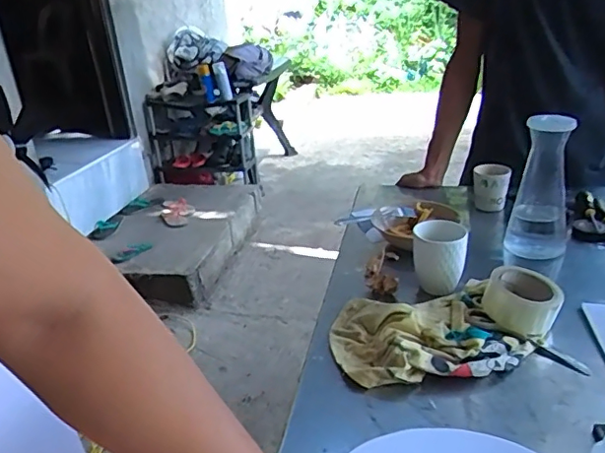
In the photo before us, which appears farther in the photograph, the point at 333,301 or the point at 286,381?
the point at 286,381

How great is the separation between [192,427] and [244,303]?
76.88 inches

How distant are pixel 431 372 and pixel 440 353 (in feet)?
0.11

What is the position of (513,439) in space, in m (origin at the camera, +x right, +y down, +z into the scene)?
(0.230, 0.233, 0.597)

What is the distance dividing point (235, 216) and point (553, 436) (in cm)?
228.8

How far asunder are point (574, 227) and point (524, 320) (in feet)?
1.30

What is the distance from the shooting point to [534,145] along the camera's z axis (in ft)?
3.25

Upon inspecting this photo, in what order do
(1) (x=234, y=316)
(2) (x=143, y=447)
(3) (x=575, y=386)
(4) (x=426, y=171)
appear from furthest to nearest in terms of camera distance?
(1) (x=234, y=316)
(4) (x=426, y=171)
(3) (x=575, y=386)
(2) (x=143, y=447)

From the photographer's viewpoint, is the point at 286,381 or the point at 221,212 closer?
the point at 286,381

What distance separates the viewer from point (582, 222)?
1.08 metres

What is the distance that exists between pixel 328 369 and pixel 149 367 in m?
0.43

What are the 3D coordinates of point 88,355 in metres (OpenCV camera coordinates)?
(-0.131, 0.079, 0.335)

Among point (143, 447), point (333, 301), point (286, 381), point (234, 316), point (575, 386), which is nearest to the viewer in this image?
point (143, 447)

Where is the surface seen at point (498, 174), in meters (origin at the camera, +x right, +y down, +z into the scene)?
(0.414, -0.109, 1.159)

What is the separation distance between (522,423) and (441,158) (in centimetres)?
75.3

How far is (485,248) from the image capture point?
1.17 metres

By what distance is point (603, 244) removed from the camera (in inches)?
40.95

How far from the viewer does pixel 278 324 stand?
7.173 ft

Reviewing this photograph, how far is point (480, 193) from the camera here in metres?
1.20

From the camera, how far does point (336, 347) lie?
0.78 metres

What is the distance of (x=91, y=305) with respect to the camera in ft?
1.06

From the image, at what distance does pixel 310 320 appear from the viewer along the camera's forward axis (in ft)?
7.06

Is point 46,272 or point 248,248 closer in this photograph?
point 46,272
